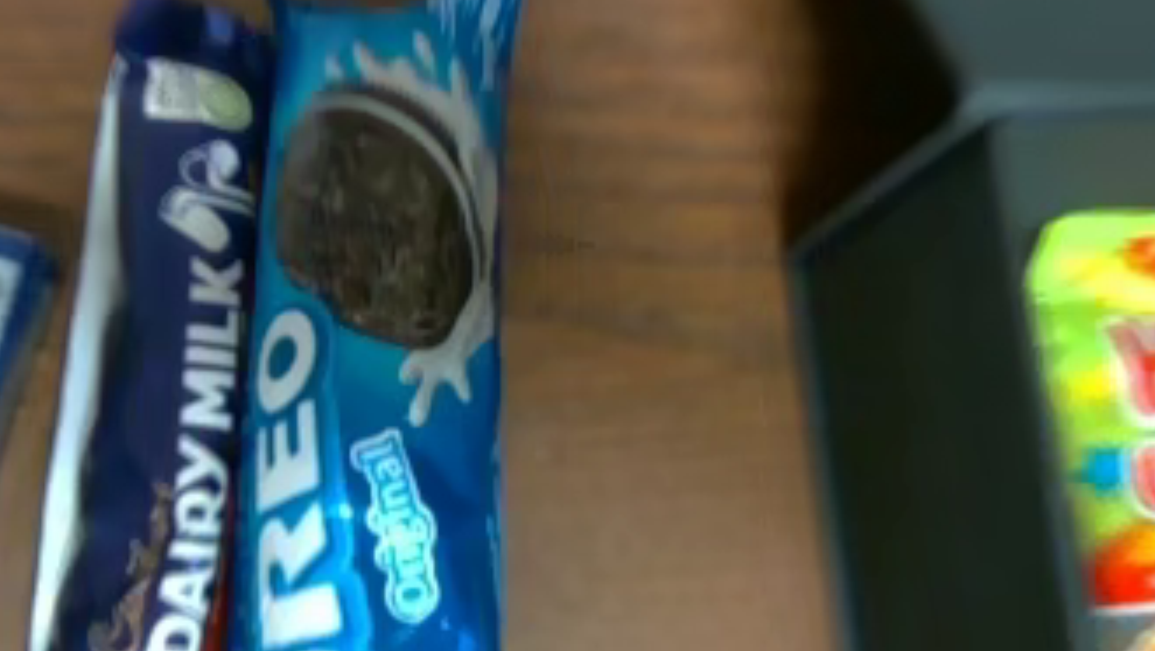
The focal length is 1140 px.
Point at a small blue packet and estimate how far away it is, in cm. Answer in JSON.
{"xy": [134, 537], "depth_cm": 19.7}
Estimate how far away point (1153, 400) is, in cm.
24.1
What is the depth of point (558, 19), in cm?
25.2
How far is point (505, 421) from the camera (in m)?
0.236
